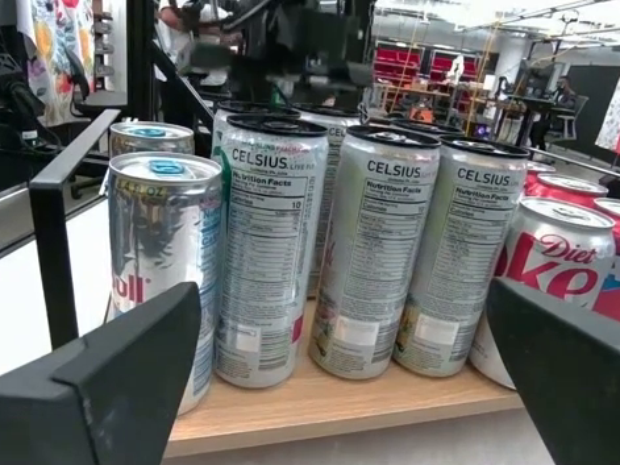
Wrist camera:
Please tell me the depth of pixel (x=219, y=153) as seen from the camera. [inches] It's roughly 8.8 inches from the lens.
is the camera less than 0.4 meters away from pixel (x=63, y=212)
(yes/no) Yes
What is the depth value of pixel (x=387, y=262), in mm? Approximately 249 millimeters.
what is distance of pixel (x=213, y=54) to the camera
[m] Pixel (x=213, y=54) sits about 0.342 meters away.
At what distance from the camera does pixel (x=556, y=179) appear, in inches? Approximately 15.0 inches.
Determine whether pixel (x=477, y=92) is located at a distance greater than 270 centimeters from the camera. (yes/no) Yes
